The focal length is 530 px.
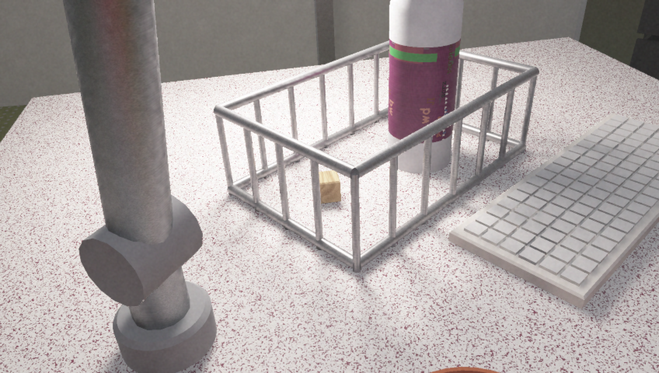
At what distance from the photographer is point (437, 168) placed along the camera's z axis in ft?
2.04

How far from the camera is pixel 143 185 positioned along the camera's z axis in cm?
31.8

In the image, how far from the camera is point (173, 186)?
0.62m

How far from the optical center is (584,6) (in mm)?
2168

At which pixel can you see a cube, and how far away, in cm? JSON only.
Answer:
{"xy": [329, 186], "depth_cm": 56.6}

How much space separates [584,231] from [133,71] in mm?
411

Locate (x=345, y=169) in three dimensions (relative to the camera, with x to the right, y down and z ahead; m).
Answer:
(0.013, -0.014, 0.428)

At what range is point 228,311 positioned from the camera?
44.7cm

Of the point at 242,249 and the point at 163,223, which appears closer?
the point at 163,223

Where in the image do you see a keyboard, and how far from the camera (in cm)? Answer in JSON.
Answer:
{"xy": [573, 211], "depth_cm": 51.7}

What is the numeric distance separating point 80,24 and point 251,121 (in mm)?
255

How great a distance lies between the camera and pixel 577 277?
439mm

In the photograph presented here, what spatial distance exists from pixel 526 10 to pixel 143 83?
2543 mm

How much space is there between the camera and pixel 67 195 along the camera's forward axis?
61.6cm

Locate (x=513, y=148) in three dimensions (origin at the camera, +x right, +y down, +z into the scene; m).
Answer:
(0.220, -0.045, 0.637)

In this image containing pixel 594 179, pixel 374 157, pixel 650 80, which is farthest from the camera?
pixel 650 80

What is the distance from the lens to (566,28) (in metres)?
2.55

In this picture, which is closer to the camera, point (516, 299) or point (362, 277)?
point (516, 299)

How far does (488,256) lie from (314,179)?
17.2 cm
